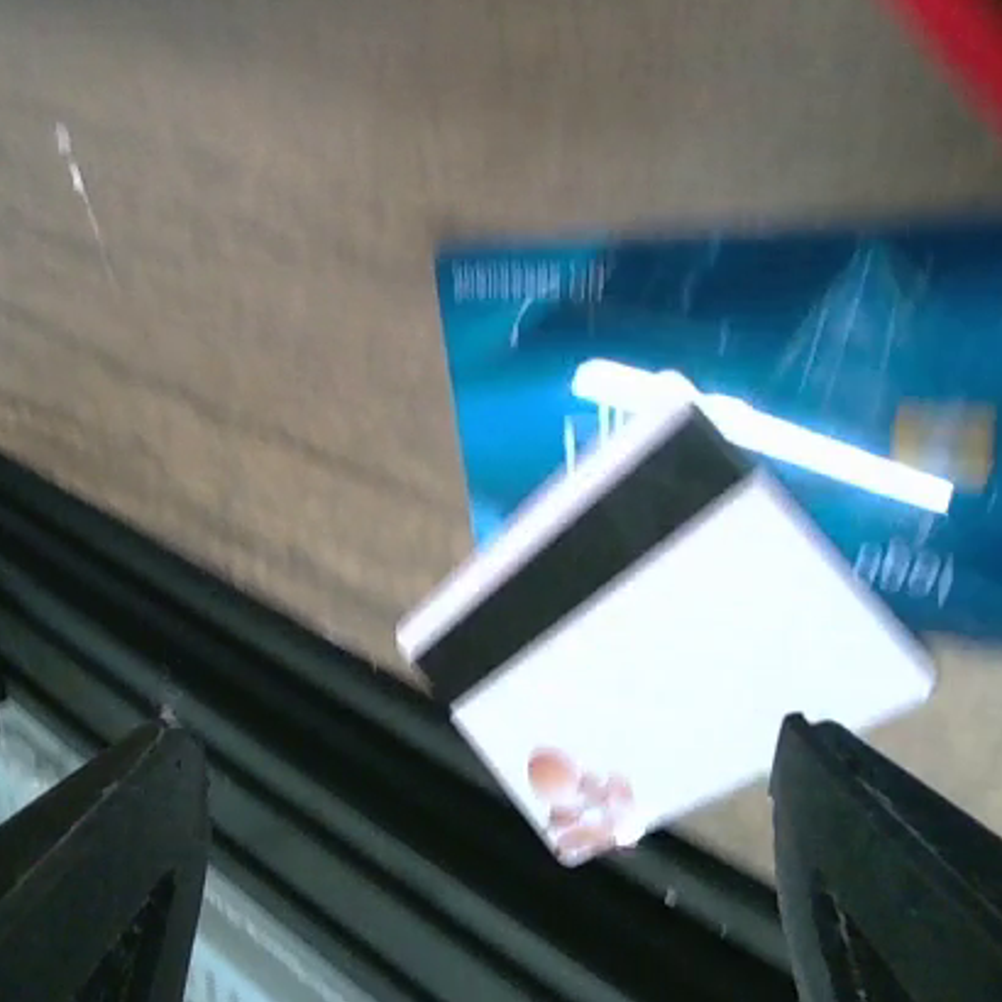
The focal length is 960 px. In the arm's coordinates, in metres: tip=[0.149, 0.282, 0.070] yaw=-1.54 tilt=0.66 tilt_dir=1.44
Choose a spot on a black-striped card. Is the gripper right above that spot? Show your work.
Black-striped card: pixel (621, 648)
Where the gripper would land: (725, 573)
Offset right in the image: about -0.016 m
Offset up in the image: about -0.019 m
Image right, in the arm's axes = (cos(yaw), sin(yaw)) = (cos(-1.54), sin(-1.54)) = (0.031, -1.000)
Image up, in the arm's axes = (-sin(yaw), cos(yaw)) = (1.000, 0.031)
Move = offset right * image right + offset up * image up = -0.016 * (0.031, -1.000) + (-0.019) * (1.000, 0.031) = (-0.019, 0.015) m
New position = tip + move = (0.149, 0.282) + (-0.019, 0.015) = (0.130, 0.297) m
Distance to move = sqrt((-0.019)^2 + 0.015^2) = 0.024 m
Lined up (within 0.02 m)? 0.024 >= 0.02, so no
